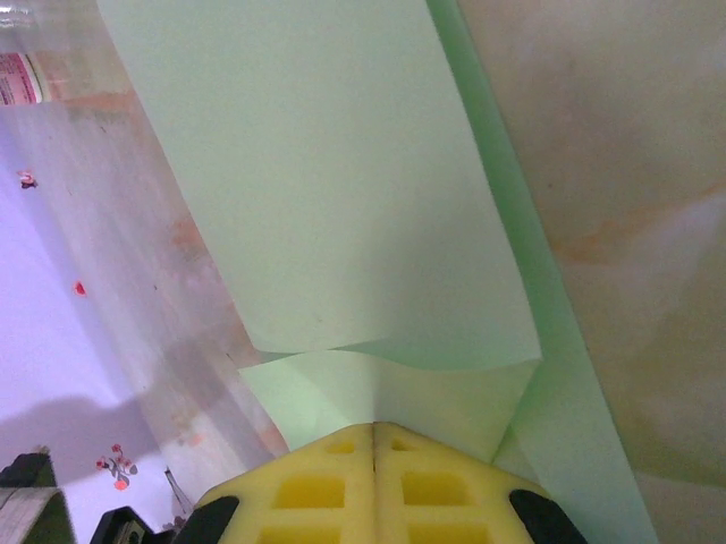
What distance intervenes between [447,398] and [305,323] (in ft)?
0.132

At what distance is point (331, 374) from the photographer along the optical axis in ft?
0.327

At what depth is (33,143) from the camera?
401 mm

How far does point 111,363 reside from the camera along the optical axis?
67.1cm

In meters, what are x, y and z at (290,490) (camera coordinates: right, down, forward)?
(-0.012, 0.035, 0.071)

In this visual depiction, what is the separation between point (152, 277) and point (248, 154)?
154mm

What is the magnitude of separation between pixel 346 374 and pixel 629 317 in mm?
61

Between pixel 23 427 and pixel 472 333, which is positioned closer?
pixel 472 333

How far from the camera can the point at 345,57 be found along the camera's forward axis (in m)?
0.061

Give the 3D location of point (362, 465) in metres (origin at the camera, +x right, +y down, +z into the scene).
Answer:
(-0.001, 0.032, 0.072)

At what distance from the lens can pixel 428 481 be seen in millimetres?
71

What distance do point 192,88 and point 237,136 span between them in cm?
1.9

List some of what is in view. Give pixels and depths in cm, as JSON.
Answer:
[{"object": "paper", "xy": [340, 204], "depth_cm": 7.4}]

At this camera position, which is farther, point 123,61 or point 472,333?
point 123,61

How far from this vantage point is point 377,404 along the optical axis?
90mm

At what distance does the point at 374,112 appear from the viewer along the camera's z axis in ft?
0.199

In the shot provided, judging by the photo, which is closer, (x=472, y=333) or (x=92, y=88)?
(x=472, y=333)

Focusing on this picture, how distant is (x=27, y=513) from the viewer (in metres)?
0.109
